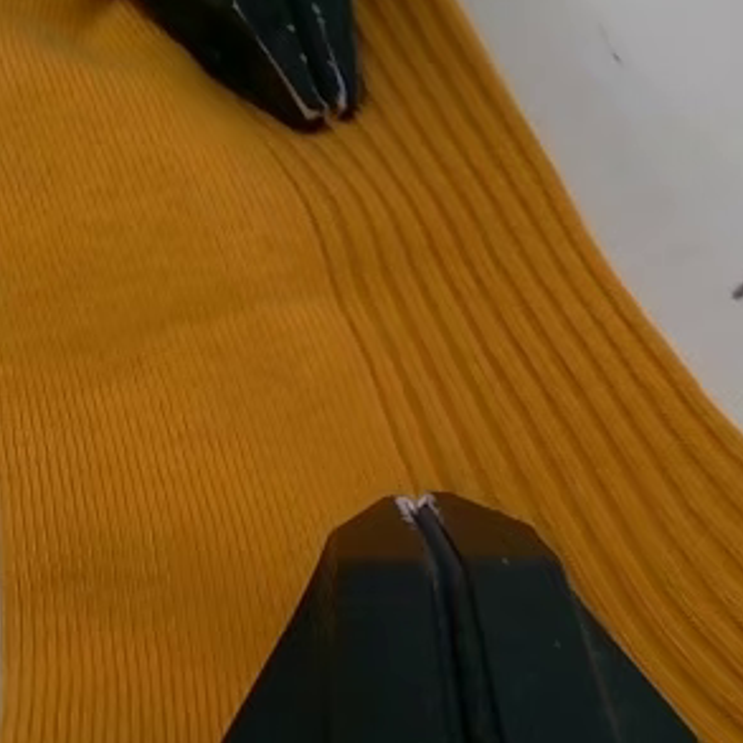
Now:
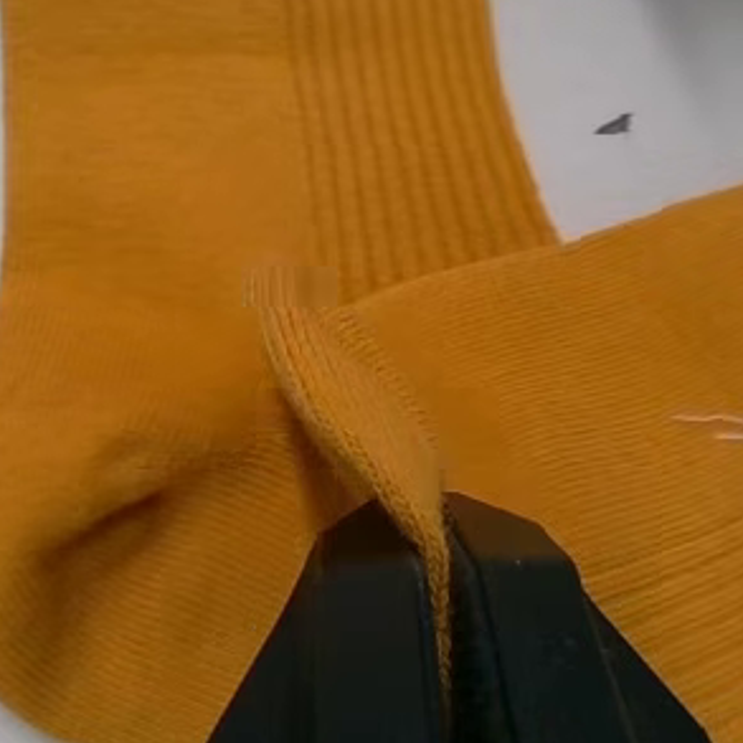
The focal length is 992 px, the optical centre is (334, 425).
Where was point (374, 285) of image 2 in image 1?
hidden
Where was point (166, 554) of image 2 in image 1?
out of view
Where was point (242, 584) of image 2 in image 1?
out of view
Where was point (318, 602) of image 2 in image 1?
on the gripper
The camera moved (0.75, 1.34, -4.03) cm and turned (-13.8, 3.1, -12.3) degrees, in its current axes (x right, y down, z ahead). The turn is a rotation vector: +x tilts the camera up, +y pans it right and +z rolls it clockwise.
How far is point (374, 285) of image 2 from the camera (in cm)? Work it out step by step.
In image 1: hidden, so can't triangulate
Estimated depth: about 12.9 cm
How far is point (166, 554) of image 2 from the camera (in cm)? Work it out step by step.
In image 1: out of view, so can't triangulate
Estimated depth: about 10.8 cm
